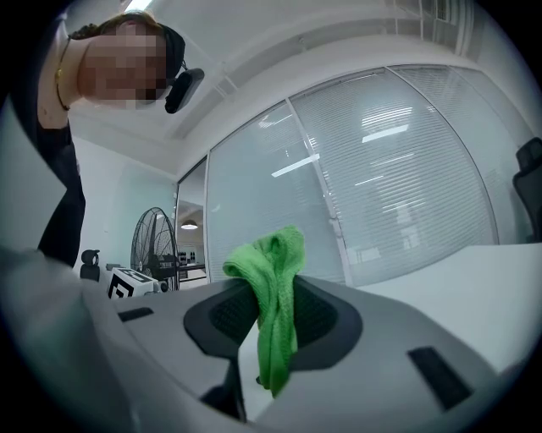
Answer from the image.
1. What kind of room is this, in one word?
Office
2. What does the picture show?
A gripper holds a green cloth in a room with a glass partition and blinds, a black fan, and a person leaning in at the upper left.
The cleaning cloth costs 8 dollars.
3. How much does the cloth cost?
8 dollars
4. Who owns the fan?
The photo can't tell me who owns the fan.
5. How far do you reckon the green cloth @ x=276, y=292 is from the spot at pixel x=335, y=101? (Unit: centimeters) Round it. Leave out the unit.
120
